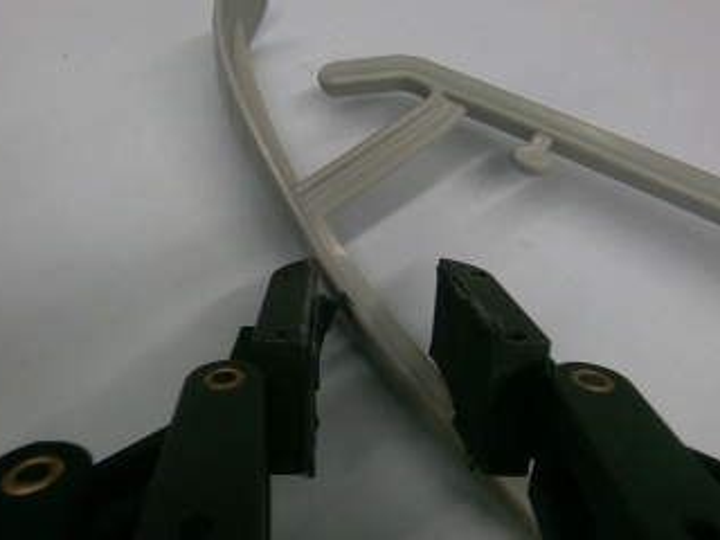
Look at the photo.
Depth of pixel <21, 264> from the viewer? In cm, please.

13.1cm.

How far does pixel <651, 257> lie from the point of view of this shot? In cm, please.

13.9cm.

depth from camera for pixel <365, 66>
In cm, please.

15.6cm.

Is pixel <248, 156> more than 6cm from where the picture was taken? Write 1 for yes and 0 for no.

1

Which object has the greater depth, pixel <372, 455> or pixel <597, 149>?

Pixel <597, 149>.

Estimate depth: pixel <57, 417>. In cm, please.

11.5cm.

